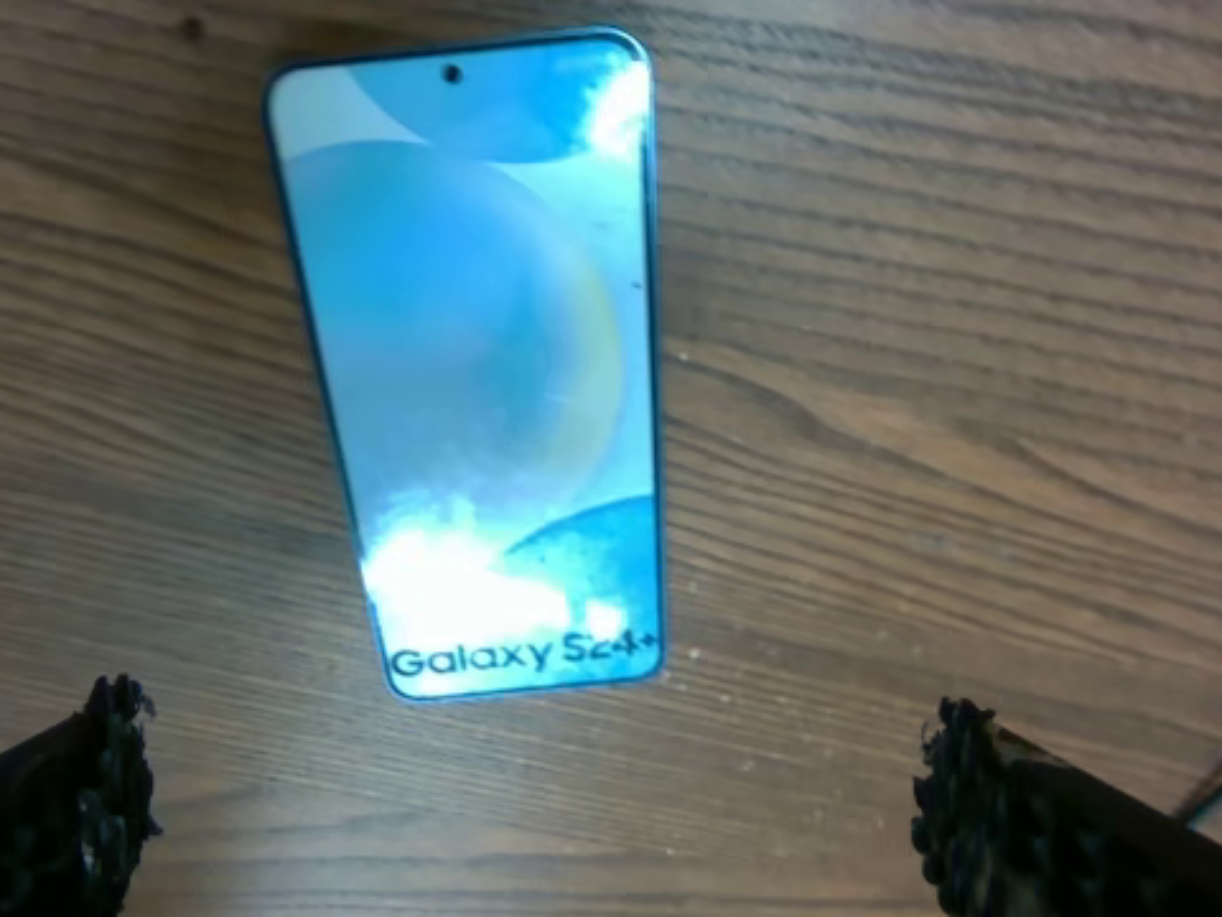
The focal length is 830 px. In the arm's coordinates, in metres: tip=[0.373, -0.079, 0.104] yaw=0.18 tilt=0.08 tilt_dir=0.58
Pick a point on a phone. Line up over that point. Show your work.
Phone: at (462, 154)
Going straight down, the gripper lands at: (511, 422)
Error right in the image ≈ -0.009 m
Error up in the image ≈ 0.058 m
Image right, in the arm's axes = (cos(yaw), sin(yaw)) = (cos(0.18), sin(0.18)) = (0.984, 0.179)
Image up, in the arm's axes = (-sin(yaw), cos(yaw)) = (-0.179, 0.984)
Move = error right × image right + error up × image up = -0.009 × (0.984, 0.179) + 0.058 × (-0.179, 0.984) = (-0.019, 0.055) m
Goal = tip + move = (0.373, -0.079) + (-0.019, 0.055) = (0.354, -0.024) m
Length of the move = √((-0.019)² + 0.055²) = 0.058 m
Lined up before the move (within 0.02 m)? 0.058 ≥ 0.02, so no
